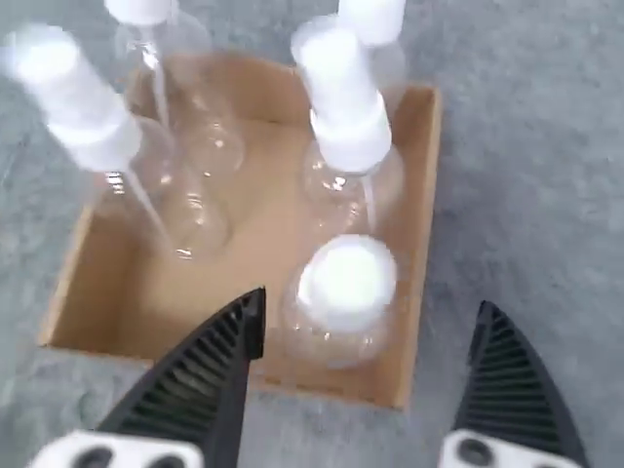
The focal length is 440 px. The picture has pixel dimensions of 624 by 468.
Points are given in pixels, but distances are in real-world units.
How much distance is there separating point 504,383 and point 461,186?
0.644ft

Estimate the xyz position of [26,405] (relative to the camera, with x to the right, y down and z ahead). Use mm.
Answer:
(-152, 89, 228)

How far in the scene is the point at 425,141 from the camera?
23.8 cm

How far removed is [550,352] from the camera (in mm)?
232

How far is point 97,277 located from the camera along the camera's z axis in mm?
228

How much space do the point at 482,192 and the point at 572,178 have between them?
0.193 ft

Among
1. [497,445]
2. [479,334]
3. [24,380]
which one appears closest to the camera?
[497,445]

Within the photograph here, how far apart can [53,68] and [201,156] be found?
149 mm

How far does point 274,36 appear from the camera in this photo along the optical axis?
1.057ft

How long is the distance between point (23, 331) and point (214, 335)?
0.198 metres

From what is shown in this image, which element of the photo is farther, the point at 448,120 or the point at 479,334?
the point at 448,120

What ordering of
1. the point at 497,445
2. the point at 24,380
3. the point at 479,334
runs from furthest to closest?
the point at 24,380 → the point at 479,334 → the point at 497,445

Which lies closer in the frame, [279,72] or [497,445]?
[497,445]

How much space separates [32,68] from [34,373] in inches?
7.16

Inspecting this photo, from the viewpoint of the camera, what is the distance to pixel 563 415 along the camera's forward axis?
8.5 cm

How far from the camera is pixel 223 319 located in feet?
0.377

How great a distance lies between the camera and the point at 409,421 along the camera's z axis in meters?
0.218

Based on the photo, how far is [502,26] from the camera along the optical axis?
0.317 metres

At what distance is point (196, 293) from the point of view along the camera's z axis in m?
0.262

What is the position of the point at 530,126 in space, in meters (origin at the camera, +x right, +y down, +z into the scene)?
(0.138, -0.071, 0.288)

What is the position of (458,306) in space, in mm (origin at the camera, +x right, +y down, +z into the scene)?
(75, 39, 239)

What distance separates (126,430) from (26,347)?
20.9 centimetres

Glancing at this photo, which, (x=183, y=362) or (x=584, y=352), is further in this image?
(x=584, y=352)
